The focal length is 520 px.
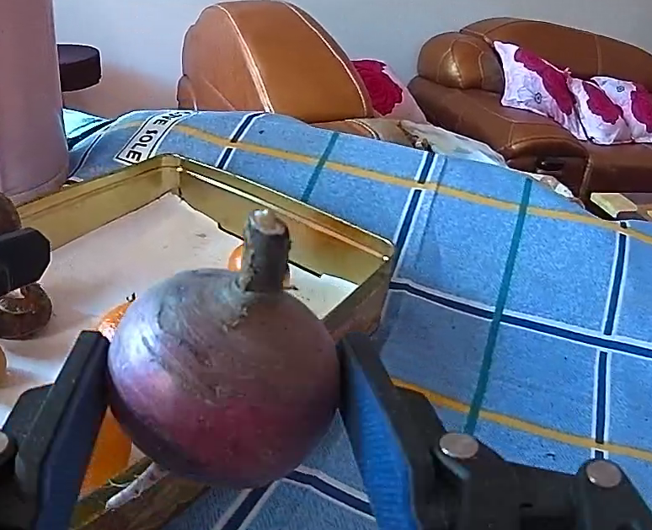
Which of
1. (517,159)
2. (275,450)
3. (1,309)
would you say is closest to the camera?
(275,450)

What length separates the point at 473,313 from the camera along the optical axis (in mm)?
324

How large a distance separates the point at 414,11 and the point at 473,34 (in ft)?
1.094

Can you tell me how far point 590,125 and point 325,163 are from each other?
226.0 centimetres

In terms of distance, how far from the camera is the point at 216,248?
1.159 feet

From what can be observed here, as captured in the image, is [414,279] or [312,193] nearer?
[414,279]

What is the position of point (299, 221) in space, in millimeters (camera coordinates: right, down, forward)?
(-17, -28, 335)

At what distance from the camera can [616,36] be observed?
2.825m

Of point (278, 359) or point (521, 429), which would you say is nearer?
point (278, 359)

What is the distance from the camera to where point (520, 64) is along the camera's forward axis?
219.5cm

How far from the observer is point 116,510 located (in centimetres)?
15.0

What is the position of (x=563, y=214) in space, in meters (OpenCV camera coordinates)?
(0.168, -0.031, 0.335)

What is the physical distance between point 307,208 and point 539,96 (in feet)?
7.151

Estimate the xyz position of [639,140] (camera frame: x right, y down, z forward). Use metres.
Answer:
(1.705, -0.586, 2.332)

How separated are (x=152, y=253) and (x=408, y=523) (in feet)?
0.983

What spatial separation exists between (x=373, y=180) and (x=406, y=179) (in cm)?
2.4

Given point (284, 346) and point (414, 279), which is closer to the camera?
point (284, 346)

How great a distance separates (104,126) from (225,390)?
0.458 m

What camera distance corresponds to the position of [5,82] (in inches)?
12.57

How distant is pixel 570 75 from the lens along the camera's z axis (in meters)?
2.473

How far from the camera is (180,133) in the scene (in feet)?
1.359

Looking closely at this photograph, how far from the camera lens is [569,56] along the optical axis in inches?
98.06

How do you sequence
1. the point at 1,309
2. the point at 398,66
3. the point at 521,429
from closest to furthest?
the point at 1,309, the point at 521,429, the point at 398,66
